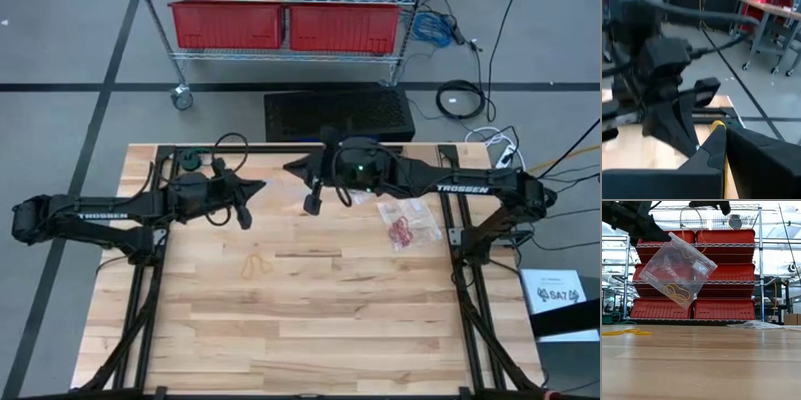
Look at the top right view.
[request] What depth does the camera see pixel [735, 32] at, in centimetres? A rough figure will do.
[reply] around 461 cm
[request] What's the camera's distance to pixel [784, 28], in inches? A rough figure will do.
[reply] around 128 in
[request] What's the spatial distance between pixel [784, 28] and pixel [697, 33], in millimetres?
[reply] around 2294 mm
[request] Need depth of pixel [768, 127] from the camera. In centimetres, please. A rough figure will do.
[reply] around 190 cm
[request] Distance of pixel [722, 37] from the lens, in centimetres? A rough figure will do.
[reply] around 488 cm
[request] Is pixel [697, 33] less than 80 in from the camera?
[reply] nope
